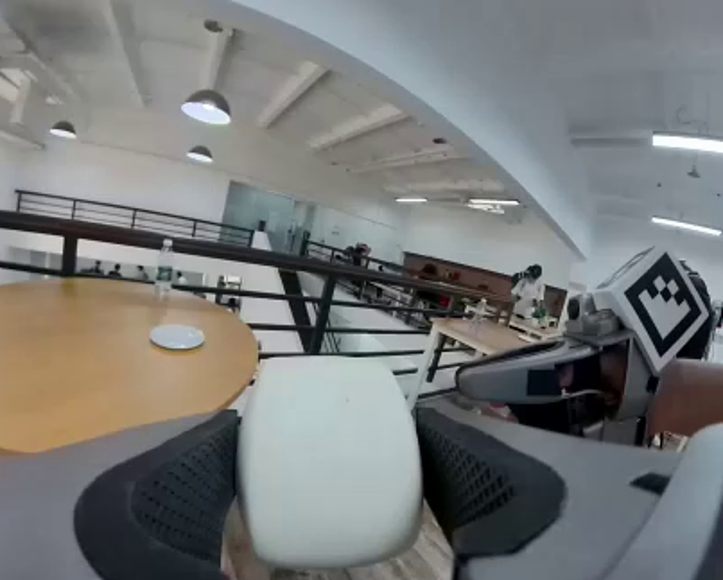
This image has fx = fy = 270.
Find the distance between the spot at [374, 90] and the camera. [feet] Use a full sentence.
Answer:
From the viewpoint of this photo, the spot at [374, 90] is 4.8 feet away.
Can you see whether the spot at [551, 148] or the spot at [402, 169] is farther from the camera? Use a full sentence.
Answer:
For the spot at [551, 148] versus the spot at [402, 169], the deeper object is the spot at [402, 169].
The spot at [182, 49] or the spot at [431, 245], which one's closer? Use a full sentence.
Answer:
The nearer to the camera, of the spot at [431, 245] and the spot at [182, 49], is the spot at [182, 49].
